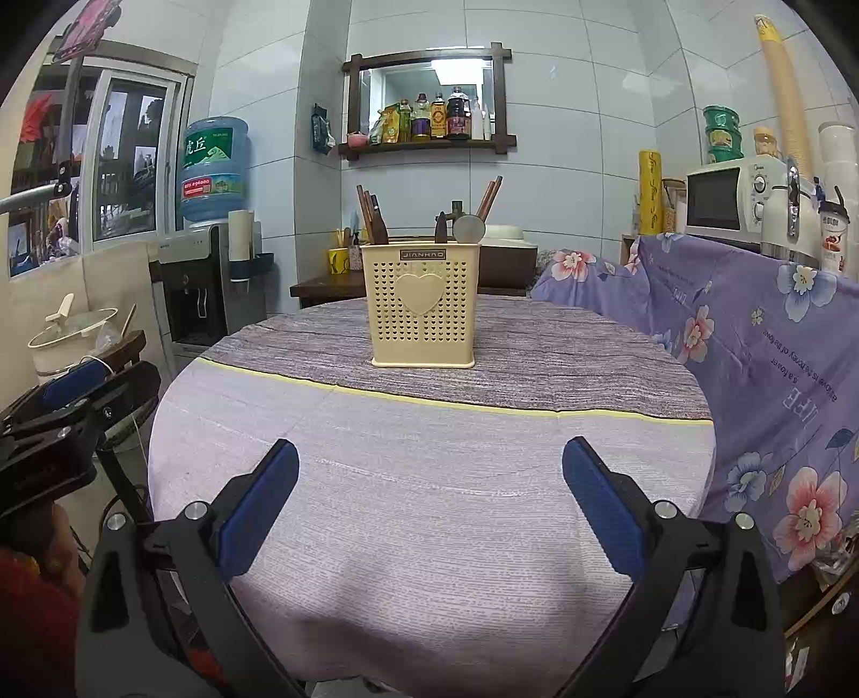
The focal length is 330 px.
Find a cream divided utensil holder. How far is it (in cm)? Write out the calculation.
Pixel: (422, 286)
Edges: (418, 367), (420, 242)
Apparent size = √((420 − 418)² + (367 − 242)²) = 125 px
Actual size ≈ 15.6 cm
Depth = focal length × actual size / apparent size = 330 × 15.6 / 125 = 41.2 cm
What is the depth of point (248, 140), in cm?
96.1
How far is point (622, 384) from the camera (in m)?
0.343
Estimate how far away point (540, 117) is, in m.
1.120
